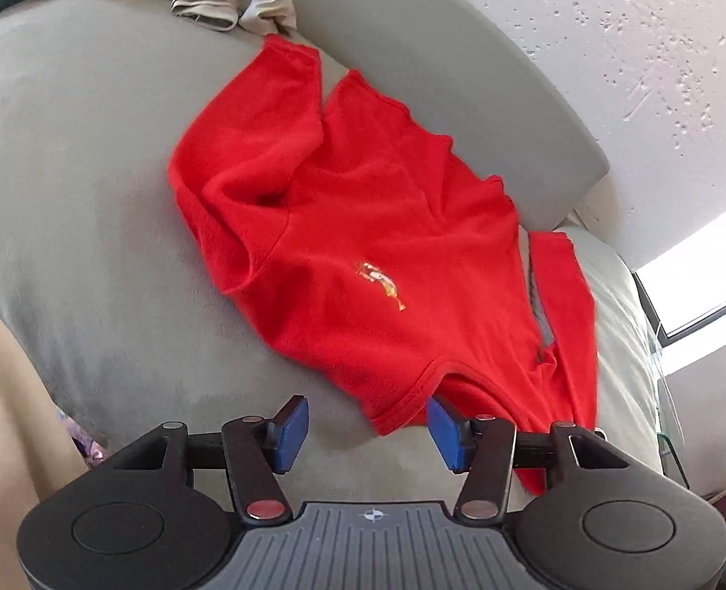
Point <191, 177> — depth? The depth of point <191, 177> is 18.0 centimeters.
Can you tell how much farther the camera is from point <554, 54> than from point <424, 258>? Seen from the camera, point <554, 54> lies further off than point <424, 258> by about 23.6 centimeters.
Quick one: depth of point <623, 402>? From the lens, point <623, 402> is about 37.4 centimeters away.
Could you figure out which of point <573, 143> and point <289, 335> is farther away? As for point <573, 143> and point <289, 335>, the farther away is point <573, 143>.
Work out how far point <424, 258> is from point <191, 177>. In the real scene, point <424, 258> and point <191, 177> are separated by 20.9 centimeters, point to point.
Estimate the real-world distance between point <623, 402> and point <573, 143>. The estimated distance from point <573, 143> to point <623, 402> is 48.0 centimeters.
What is the depth value of point <82, 166>? Point <82, 166> sits 15.3 centimeters from the camera.
